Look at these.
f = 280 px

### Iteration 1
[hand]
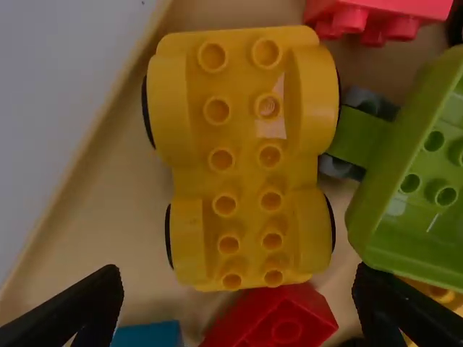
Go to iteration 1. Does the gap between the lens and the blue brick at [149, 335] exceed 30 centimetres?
Nope

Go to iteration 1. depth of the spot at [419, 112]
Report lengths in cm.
7.7 centimetres


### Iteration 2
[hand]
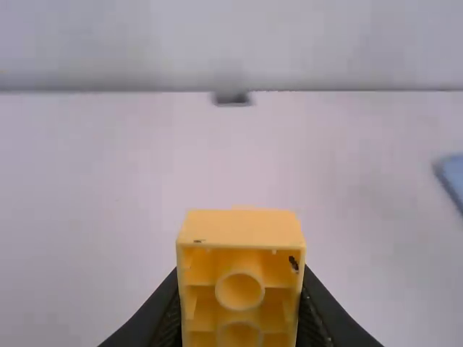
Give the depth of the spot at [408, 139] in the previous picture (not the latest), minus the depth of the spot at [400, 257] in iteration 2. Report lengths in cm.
-30.2 centimetres


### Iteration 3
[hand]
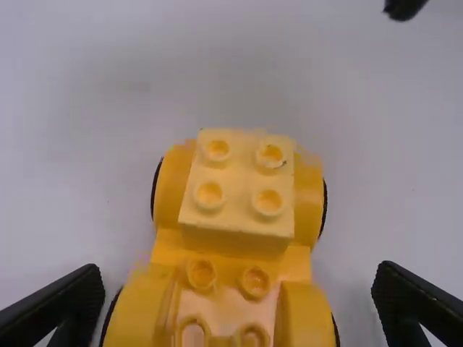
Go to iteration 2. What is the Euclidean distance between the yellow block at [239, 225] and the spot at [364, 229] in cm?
35.8 centimetres

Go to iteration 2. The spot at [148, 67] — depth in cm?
39.3 centimetres

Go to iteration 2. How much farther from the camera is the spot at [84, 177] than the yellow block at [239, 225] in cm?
22.7 centimetres

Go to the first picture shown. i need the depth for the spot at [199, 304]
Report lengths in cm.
14.4 centimetres

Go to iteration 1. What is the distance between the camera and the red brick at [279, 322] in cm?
12.3 centimetres

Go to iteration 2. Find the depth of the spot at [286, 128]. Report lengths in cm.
41.9 centimetres

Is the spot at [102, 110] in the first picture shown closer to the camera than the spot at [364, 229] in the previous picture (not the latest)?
Yep

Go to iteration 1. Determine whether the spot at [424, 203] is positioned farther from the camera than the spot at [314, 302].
Nope

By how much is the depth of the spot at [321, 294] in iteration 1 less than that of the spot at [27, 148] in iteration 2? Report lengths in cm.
15.6 centimetres

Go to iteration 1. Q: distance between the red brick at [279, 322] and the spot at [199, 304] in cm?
4.3 centimetres

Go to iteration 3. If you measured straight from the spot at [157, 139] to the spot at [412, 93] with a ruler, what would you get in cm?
15.8 centimetres

